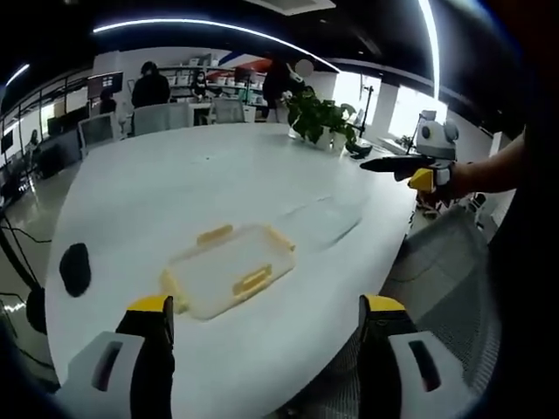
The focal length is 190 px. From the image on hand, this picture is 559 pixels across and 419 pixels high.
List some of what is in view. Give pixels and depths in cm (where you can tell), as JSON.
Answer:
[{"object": "potted plant", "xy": [323, 118], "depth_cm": 78.2}, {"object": "clear plastic container", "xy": [231, 271]}, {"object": "mesh chair", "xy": [445, 253]}, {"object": "white table", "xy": [175, 192], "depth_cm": 38.0}]

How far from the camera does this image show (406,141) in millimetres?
3176

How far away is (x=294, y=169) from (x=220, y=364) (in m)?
0.554

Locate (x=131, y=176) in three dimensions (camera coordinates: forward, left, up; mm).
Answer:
(411, 414, 100)

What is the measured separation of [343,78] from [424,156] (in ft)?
20.810

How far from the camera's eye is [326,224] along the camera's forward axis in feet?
1.221

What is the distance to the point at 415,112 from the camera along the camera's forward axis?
350.8cm

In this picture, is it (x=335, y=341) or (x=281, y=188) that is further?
(x=281, y=188)

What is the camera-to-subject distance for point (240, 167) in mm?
542

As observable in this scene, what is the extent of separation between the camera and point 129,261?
21.2 centimetres

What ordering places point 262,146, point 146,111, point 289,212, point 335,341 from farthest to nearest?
point 146,111 → point 262,146 → point 289,212 → point 335,341

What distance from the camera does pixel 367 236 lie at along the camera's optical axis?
361 mm

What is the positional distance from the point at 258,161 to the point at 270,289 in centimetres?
46.7

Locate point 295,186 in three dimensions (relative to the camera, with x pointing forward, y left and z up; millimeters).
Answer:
(495, -56, 68)

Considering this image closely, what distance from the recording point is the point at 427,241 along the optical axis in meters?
0.298

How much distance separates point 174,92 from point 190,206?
5.004 meters

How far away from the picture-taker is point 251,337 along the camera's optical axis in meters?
0.173

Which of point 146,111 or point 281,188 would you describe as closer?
point 281,188
